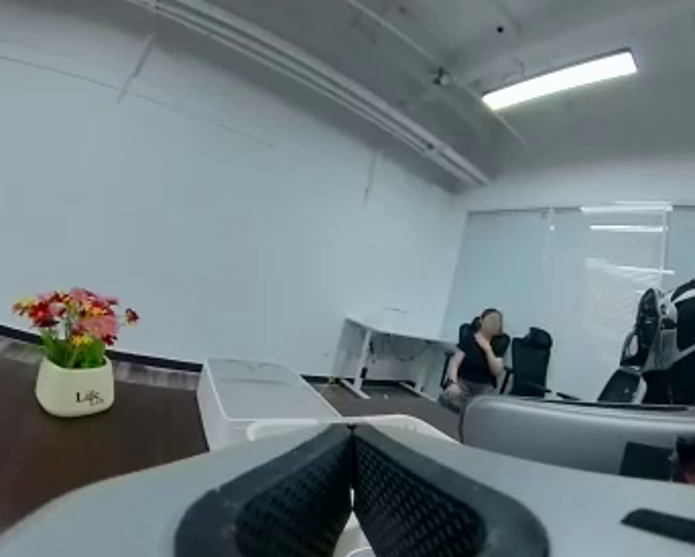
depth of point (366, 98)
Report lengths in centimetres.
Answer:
246.2 cm
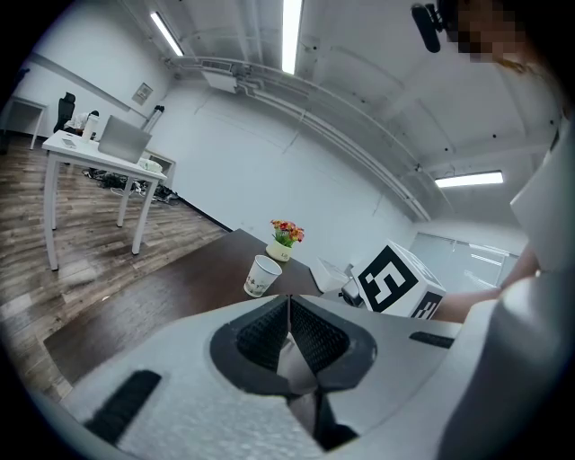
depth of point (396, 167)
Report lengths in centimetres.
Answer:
252.5 cm
